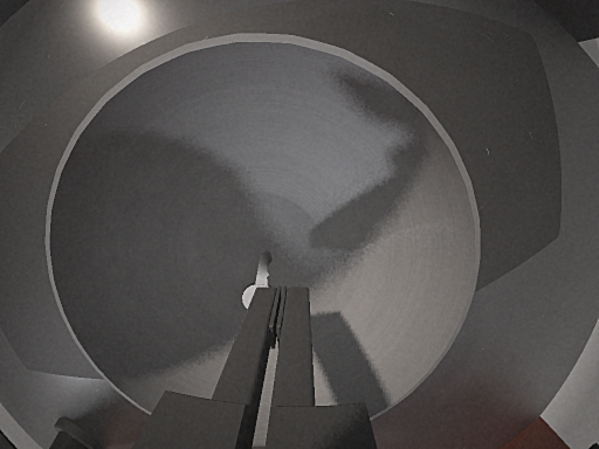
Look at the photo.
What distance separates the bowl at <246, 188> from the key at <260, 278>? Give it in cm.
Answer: roughly 4.9 cm
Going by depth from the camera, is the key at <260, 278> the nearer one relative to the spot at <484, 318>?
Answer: yes
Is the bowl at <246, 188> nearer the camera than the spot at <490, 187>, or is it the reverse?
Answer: the bowl at <246, 188>
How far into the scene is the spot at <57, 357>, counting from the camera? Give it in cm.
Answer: roughly 13.6 cm
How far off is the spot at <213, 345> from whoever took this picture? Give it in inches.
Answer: roughly 5.0 in
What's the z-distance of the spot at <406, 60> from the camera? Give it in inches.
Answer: roughly 4.6 in
